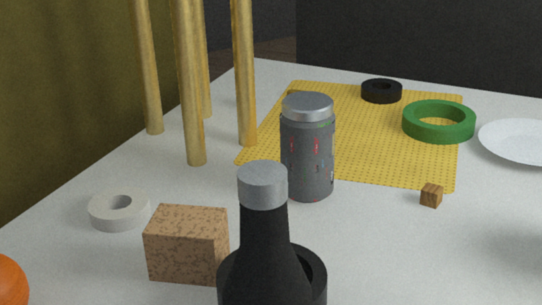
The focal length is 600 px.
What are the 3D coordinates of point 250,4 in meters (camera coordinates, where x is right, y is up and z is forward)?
(-0.027, 0.190, 0.771)

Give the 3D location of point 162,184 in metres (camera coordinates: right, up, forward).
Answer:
(-0.142, -0.042, 0.781)

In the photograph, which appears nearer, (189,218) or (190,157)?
(189,218)

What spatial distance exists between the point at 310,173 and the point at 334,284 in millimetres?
149

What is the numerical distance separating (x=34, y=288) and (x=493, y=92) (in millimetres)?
770

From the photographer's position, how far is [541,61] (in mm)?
1206

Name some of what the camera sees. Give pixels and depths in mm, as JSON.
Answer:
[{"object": "block", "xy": [431, 195], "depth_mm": 711}, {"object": "box", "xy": [186, 243], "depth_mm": 584}, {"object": "jar", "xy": [308, 145], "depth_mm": 688}]

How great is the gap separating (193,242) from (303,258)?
0.107 metres

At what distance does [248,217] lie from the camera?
35.4 cm

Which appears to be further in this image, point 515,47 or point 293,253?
point 515,47

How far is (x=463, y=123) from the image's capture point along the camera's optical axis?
0.857 meters

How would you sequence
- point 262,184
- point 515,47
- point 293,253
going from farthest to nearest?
point 515,47 → point 293,253 → point 262,184

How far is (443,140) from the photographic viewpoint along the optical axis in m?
0.849

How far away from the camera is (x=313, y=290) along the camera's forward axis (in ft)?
1.733

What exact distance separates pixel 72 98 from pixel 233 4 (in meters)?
0.397

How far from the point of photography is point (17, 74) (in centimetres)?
90.4

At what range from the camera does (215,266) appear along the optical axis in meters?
0.591

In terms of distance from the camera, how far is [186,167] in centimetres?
82.0
